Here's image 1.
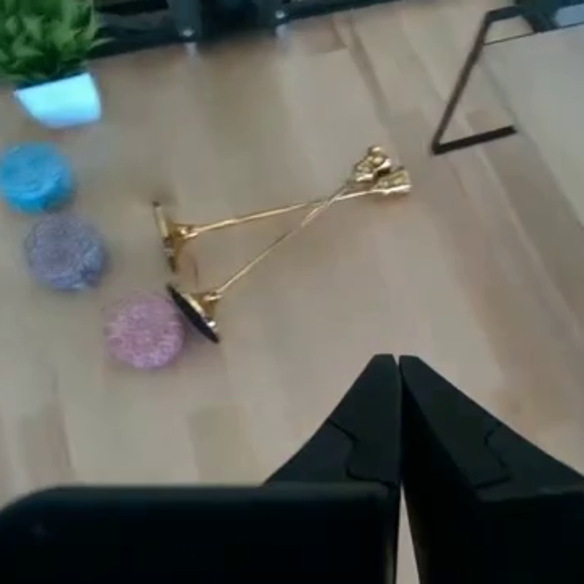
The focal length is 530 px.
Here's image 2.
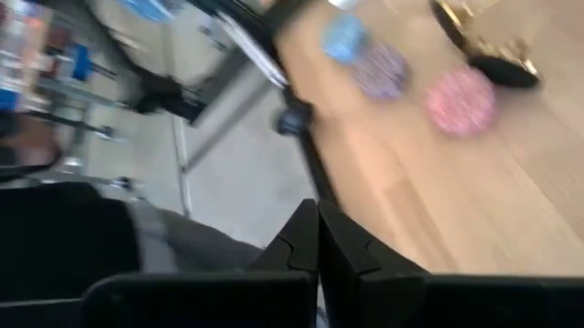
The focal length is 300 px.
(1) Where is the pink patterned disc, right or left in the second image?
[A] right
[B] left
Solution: A
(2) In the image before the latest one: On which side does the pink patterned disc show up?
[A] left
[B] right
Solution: A
